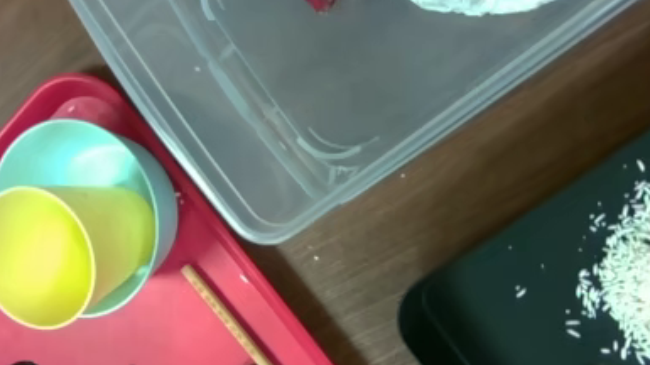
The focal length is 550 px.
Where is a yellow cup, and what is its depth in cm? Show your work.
Position in the image: (65, 235)
Opposite edges: (63, 325), (65, 188)
Apparent size = √((65 − 63)² + (325 − 188)²) = 137 px
Physical size ≈ 7.3 cm
Depth = focal length × physical size / apparent size = 550 × 7.3 / 137 = 29.3 cm
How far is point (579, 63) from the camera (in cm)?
28.9
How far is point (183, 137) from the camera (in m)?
0.24
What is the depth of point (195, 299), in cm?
36.4
